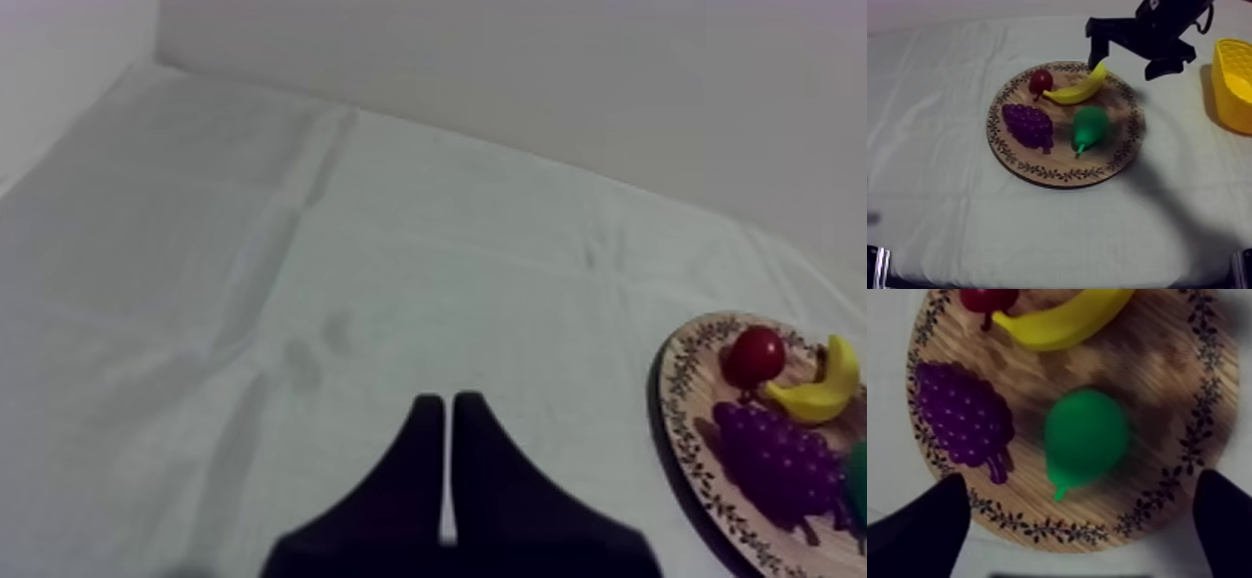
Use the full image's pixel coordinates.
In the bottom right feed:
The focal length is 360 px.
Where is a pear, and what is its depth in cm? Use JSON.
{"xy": [1086, 436], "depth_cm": 24.4}
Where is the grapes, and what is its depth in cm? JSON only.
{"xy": [960, 416], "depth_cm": 26.9}
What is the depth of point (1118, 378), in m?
0.28
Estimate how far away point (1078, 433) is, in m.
0.24
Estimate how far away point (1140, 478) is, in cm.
28.1
